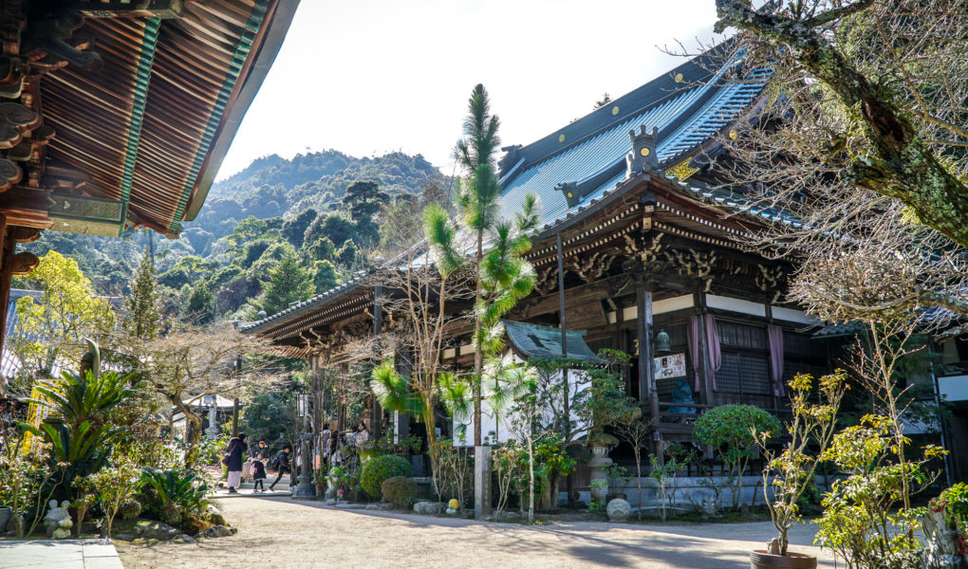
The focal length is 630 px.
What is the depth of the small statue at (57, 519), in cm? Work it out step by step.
Edges: (54, 499), (54, 538)
Real span ≈ 37.0 cm
Apparent span = 538 − 499 = 39 px
Depth = focal length × real span / apparent span = 630 × 37.0 / 39 = 597.7 cm
